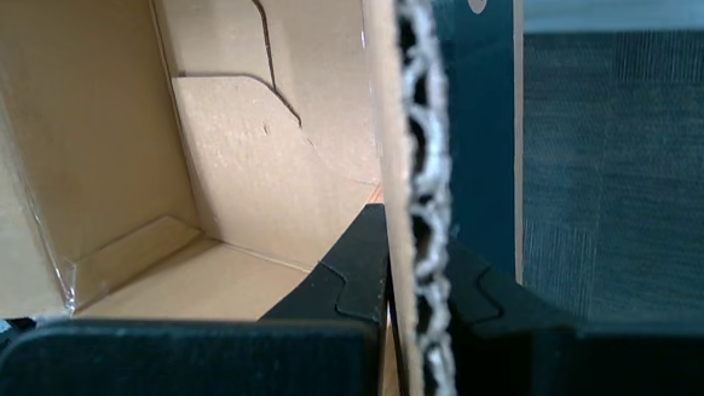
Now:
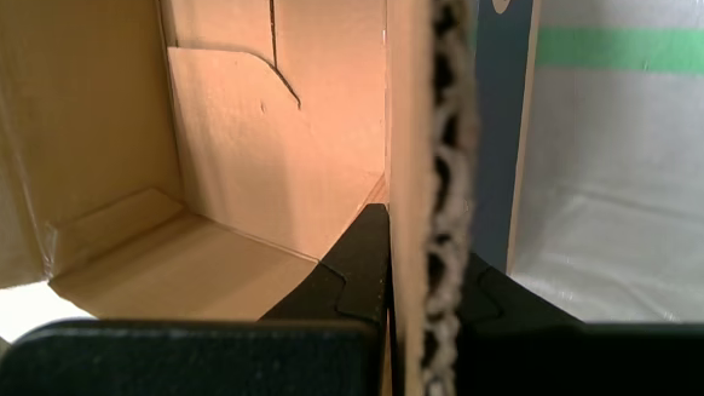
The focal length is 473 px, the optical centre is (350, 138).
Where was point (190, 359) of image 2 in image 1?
on the gripper
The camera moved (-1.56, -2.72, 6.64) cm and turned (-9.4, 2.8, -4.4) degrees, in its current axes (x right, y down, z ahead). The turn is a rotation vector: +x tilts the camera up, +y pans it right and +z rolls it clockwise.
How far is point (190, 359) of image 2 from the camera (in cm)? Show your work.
In image 1: it moves with the camera, so can't triangulate
Depth ≈ 3.5 cm
